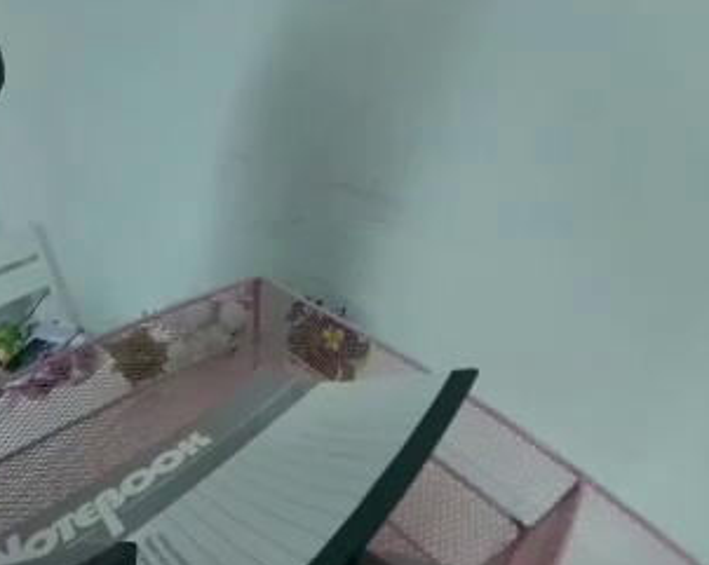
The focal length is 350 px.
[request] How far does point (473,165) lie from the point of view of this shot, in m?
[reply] 0.395 m
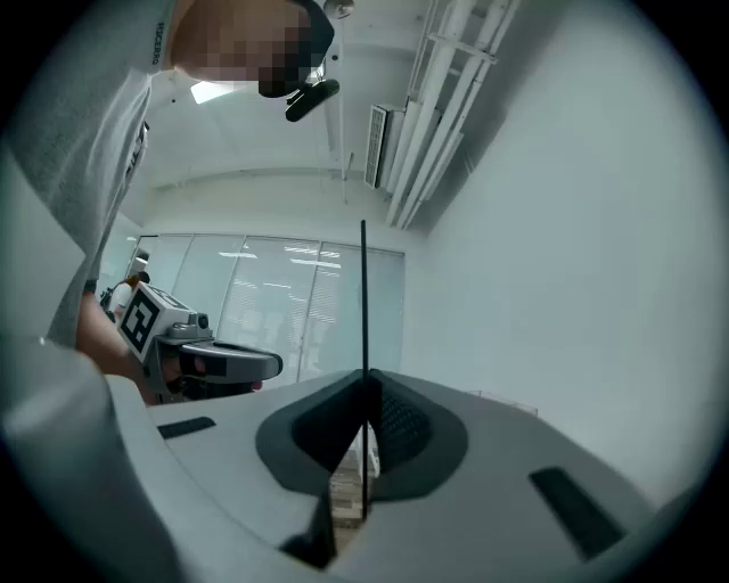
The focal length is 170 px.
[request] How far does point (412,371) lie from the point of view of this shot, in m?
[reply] 1.649 m
